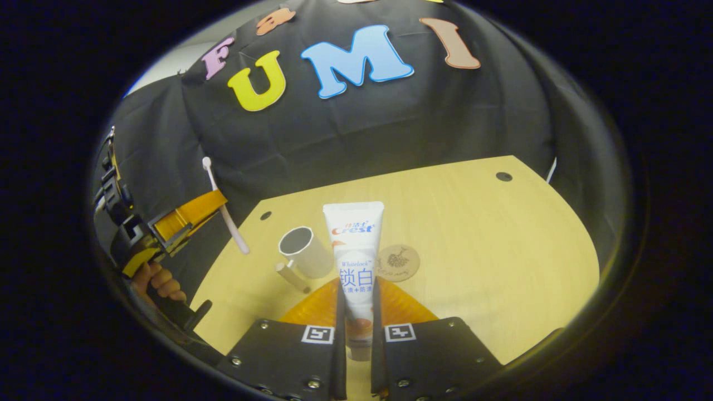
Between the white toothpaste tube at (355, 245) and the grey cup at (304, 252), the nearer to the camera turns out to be the white toothpaste tube.
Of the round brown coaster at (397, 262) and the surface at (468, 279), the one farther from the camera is the round brown coaster at (397, 262).
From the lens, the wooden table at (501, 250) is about 25.2 cm away.
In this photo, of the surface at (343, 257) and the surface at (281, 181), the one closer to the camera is the surface at (343, 257).
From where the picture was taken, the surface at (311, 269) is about 31.8 cm away.
